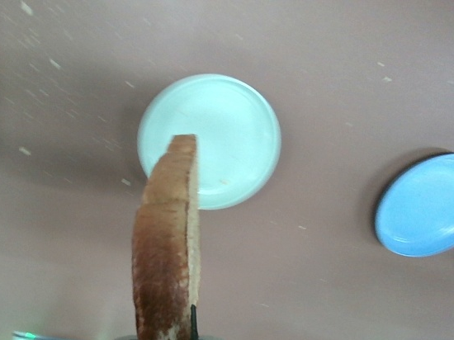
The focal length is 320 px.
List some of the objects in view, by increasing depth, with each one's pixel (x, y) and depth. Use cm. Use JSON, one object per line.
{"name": "mint green plate", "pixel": [237, 130], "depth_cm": 47.3}
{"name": "blue plate", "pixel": [414, 217], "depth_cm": 56.5}

